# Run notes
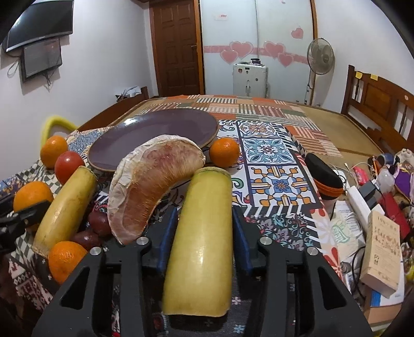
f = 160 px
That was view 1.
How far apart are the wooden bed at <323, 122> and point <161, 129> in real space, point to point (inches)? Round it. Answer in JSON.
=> {"result_in": 41}
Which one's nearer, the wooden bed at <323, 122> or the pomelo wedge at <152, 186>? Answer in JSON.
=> {"result": "pomelo wedge"}
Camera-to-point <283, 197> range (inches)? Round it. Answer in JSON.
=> {"result_in": 5}
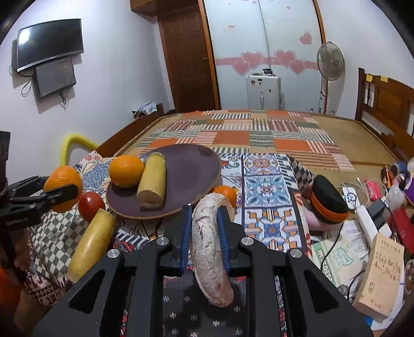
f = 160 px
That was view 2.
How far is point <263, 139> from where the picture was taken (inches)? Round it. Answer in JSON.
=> {"result_in": 29}
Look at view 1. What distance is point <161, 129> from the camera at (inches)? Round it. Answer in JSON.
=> {"result_in": 10}
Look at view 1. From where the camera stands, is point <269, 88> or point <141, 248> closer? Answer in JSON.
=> {"result": "point <141, 248>"}
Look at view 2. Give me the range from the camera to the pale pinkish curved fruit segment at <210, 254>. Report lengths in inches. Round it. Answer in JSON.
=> {"result_in": 3}
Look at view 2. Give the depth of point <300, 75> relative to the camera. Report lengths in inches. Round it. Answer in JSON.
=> {"result_in": 56}
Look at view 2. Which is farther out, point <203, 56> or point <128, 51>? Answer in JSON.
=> {"result": "point <203, 56>"}
